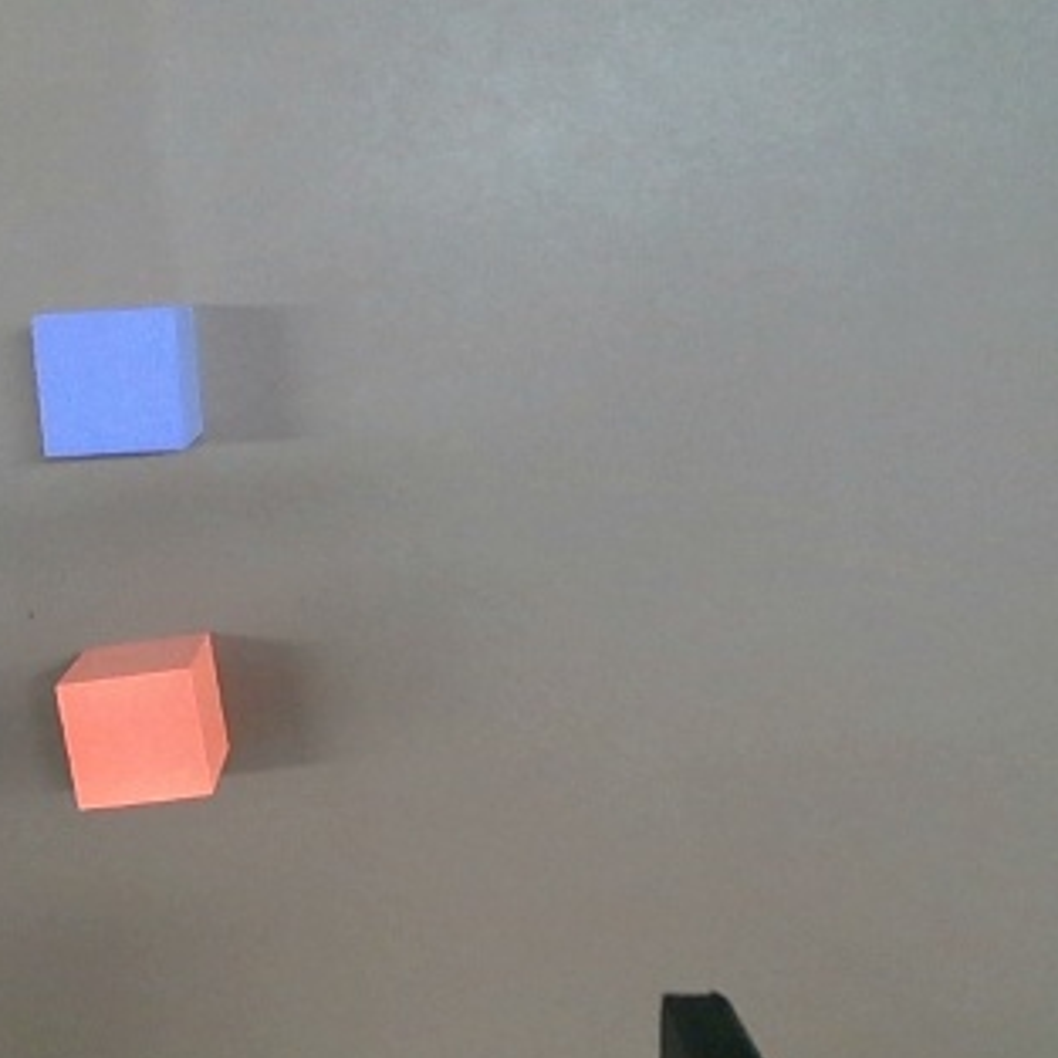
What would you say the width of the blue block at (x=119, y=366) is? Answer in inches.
2.6
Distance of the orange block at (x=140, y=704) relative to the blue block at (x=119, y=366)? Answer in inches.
5.8
